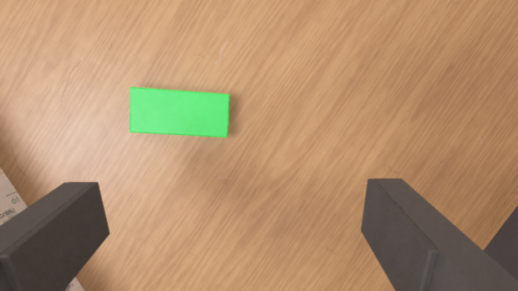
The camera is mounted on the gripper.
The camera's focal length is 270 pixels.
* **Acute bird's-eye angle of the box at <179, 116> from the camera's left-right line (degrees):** 4
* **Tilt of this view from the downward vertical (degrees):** 11
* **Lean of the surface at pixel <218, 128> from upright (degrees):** 90
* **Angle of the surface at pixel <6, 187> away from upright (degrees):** 0
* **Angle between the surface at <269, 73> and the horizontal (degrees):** 0
